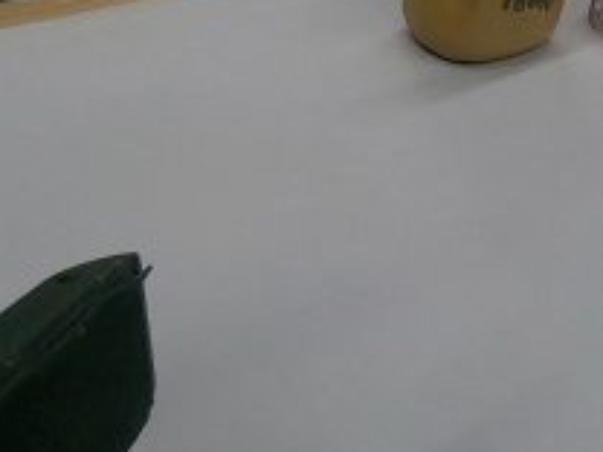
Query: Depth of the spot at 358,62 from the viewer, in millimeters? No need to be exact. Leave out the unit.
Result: 327
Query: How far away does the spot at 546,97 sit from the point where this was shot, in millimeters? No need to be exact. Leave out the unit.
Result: 295
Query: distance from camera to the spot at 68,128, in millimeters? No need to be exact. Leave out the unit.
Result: 289
